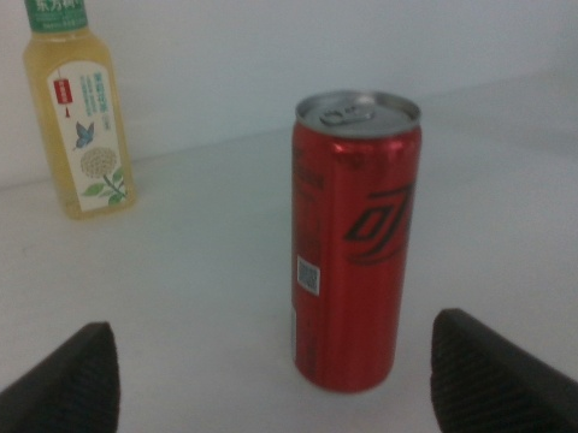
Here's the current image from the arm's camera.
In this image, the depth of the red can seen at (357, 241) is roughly 23.7 cm.
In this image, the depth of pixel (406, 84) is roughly 67.6 cm.
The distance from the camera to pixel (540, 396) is 8.3 cm.
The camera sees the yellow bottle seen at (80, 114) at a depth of 40.3 cm.
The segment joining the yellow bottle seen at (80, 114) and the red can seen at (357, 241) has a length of 26.4 cm.
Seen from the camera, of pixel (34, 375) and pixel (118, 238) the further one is pixel (118, 238).
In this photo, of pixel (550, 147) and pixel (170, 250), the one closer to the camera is pixel (170, 250).
